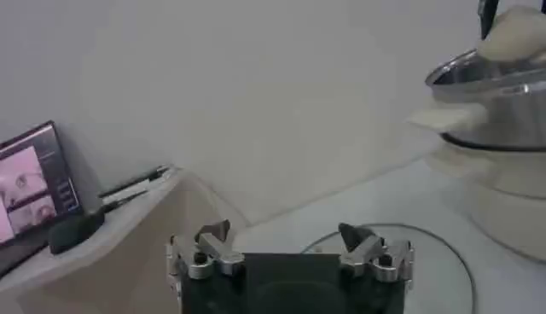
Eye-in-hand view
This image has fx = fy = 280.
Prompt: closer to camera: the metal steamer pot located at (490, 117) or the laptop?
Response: The metal steamer pot.

